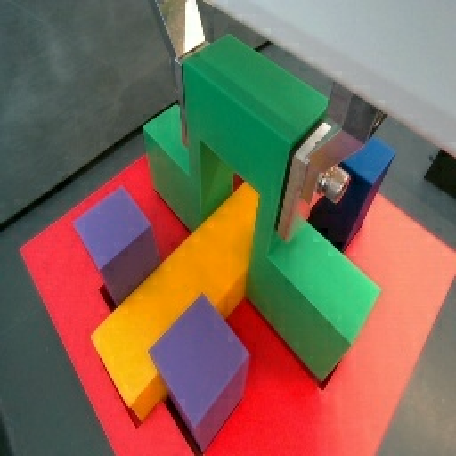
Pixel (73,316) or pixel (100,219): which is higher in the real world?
pixel (100,219)
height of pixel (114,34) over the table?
7.0 cm
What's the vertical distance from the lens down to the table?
22.0 cm
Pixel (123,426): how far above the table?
5.3 cm
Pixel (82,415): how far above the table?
0.0 cm
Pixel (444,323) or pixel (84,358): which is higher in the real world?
pixel (84,358)
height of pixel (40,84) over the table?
6.3 cm
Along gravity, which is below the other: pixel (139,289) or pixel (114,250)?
pixel (139,289)
